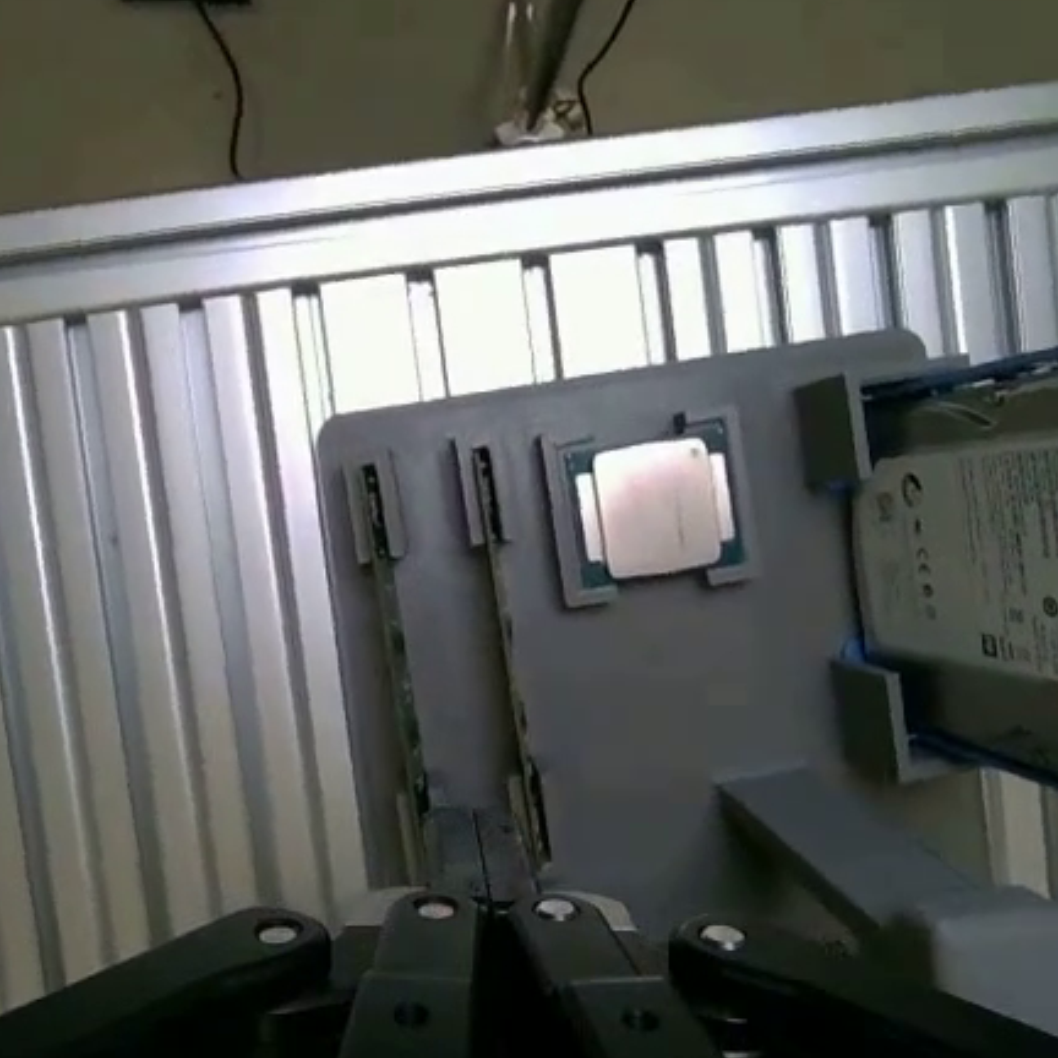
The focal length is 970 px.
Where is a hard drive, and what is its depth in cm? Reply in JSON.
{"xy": [1017, 500], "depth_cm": 23.4}
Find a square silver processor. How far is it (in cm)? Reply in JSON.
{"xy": [652, 517], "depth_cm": 31.1}
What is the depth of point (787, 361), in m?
0.32
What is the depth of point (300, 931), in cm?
10.4
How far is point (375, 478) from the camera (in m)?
0.31
